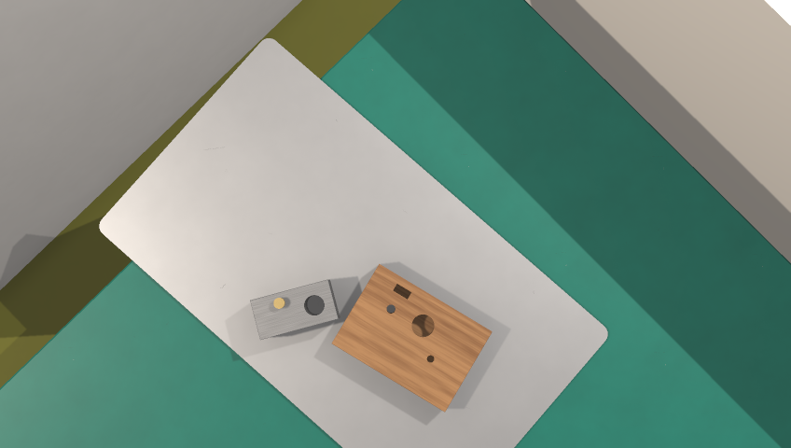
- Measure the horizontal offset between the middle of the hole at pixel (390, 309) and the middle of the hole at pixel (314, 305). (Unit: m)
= 0.084
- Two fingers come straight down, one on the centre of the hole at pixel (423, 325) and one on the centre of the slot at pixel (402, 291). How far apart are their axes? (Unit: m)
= 0.044
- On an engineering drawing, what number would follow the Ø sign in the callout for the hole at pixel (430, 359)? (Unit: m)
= 0.008
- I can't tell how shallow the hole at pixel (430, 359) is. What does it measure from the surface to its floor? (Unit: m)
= 0.014
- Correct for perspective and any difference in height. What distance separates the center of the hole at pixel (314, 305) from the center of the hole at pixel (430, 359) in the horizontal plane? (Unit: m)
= 0.141
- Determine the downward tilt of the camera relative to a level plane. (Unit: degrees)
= 86
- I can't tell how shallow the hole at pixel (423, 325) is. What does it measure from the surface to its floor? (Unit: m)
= 0.015
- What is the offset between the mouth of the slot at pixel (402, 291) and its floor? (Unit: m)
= 0.016
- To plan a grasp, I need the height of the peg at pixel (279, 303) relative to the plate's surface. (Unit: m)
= 0.006
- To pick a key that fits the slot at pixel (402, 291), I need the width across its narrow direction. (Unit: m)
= 0.009
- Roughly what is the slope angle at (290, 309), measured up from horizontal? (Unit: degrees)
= 1
